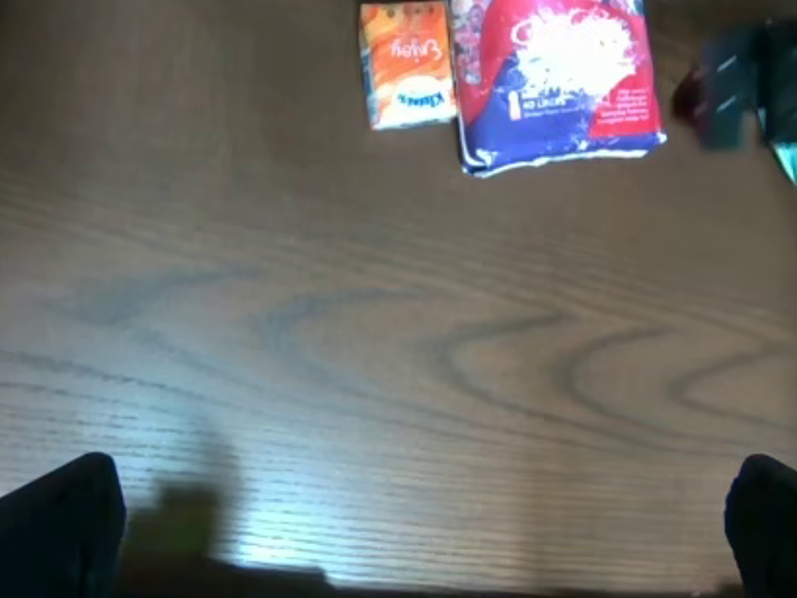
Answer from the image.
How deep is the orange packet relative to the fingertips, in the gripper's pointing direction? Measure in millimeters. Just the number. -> 343
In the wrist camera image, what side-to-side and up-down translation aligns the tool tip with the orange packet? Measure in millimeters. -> left: 11, then up: 31
